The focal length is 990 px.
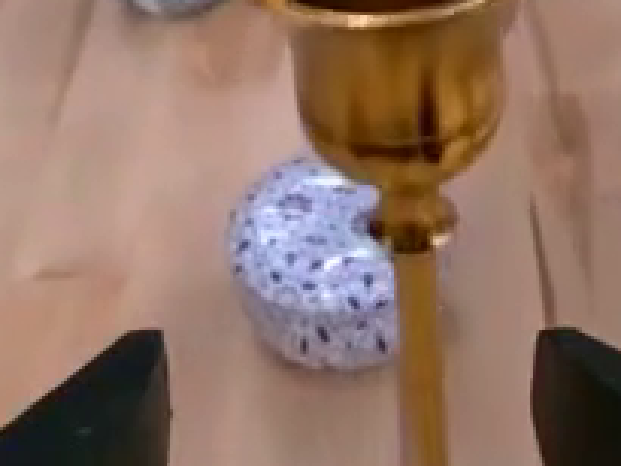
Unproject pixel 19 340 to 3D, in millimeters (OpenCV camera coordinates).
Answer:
(-94, 35, 315)

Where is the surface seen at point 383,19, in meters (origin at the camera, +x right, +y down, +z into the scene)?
(0.007, -0.021, 0.095)

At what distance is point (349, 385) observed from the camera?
0.290 metres

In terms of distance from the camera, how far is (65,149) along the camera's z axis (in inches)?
14.69

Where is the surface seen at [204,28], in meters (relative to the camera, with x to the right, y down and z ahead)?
(-0.045, -0.086, 0.413)

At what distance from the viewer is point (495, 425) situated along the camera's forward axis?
277mm

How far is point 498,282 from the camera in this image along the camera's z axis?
30.8 centimetres

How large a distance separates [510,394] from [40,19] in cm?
27.2

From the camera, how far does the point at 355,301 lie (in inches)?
10.25

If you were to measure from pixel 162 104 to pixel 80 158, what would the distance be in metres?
0.039

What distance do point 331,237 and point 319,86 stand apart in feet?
0.550

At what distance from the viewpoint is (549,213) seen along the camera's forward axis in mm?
324

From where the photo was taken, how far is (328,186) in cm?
28.5

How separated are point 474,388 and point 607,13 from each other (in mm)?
179

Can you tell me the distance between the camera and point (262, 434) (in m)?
0.283

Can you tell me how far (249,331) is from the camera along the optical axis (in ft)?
1.010

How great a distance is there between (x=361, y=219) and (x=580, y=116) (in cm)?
11.8

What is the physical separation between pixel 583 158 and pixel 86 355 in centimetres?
17.8
